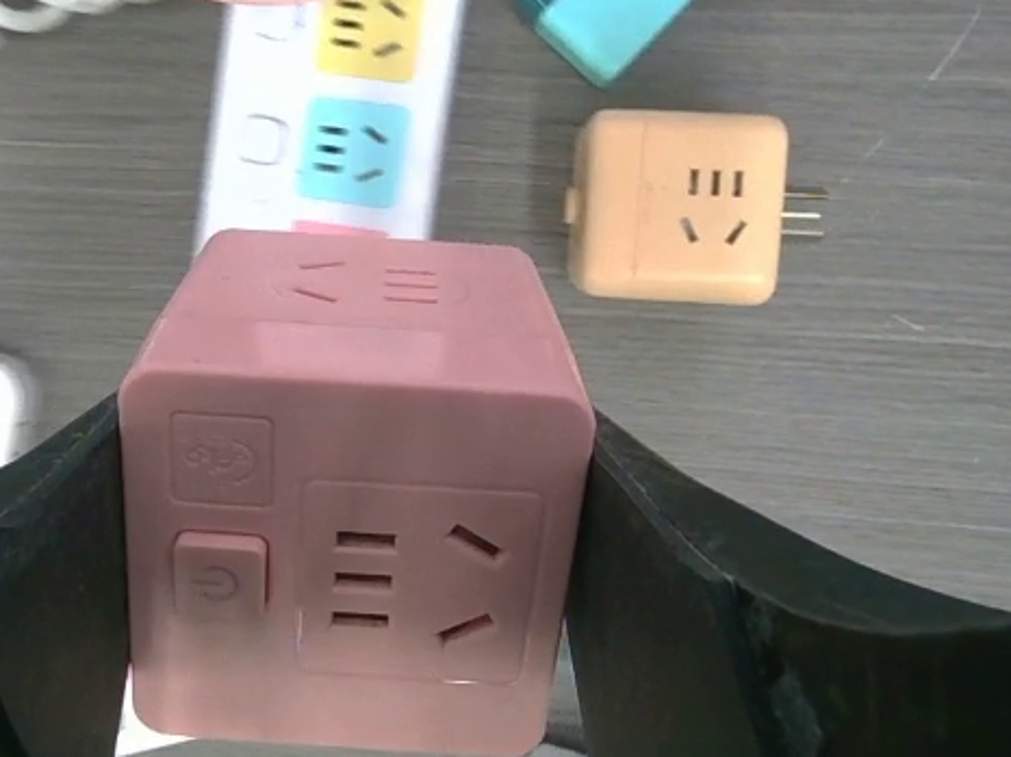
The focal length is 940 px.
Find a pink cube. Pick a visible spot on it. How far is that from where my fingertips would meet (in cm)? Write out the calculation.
Where the fingertips would meet: at (354, 415), depth ~ 14.9 cm
Pink cube: at (317, 417), depth ~ 11.1 cm
Ahead = object depth - fingertip depth = 11.1 - 14.9 = -3.8 cm
Right of the fingertips ~ -0.4 cm
Down from the fingertips ~ -0.4 cm
Distance = sqrt(ahead**2 + right**2 + down**2) = sqrt((-3.8)**2 + (-0.4)**2 + (-0.4)**2) = 3.8 cm
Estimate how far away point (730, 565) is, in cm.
8.1
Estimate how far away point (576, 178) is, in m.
0.30
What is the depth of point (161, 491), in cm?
11.5
